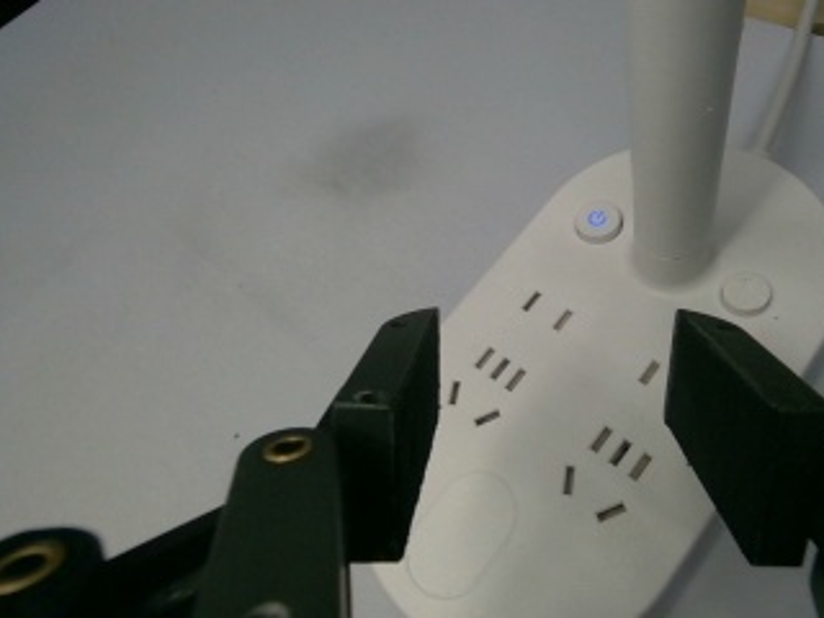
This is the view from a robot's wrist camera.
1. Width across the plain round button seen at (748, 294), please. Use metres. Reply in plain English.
0.014 metres or so.
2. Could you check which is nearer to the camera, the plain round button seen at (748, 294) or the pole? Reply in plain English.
The pole is nearer the lens.
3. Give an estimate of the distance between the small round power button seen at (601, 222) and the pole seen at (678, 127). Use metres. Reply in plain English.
My estimate is 0.070 metres.
